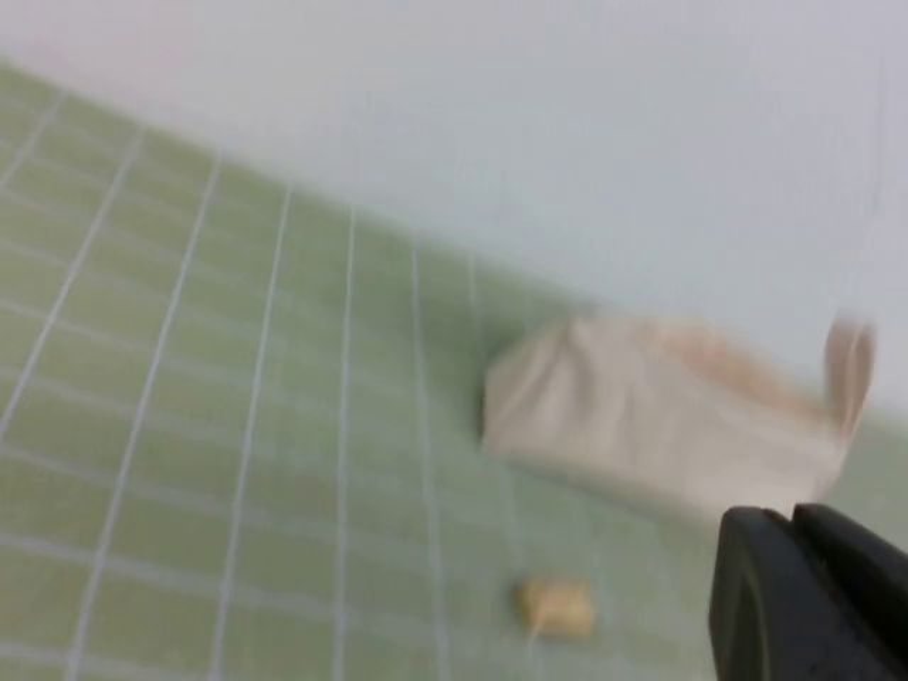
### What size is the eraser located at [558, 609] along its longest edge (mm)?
42 millimeters

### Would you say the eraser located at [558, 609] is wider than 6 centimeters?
No

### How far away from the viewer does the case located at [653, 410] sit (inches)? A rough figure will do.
18 inches

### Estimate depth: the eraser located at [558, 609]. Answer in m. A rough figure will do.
0.40 meters

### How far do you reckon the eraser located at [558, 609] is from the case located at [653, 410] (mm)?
115 millimeters

